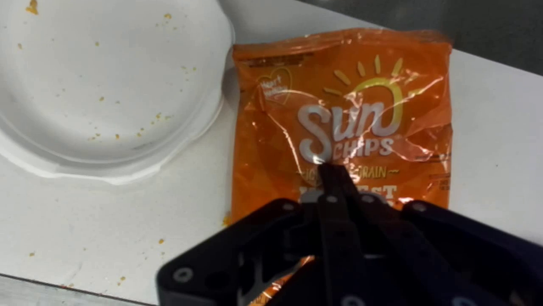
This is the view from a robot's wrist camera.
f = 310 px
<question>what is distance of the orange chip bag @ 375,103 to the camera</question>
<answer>approx. 0.157 m</answer>
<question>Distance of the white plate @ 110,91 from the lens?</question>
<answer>approx. 0.182 m</answer>
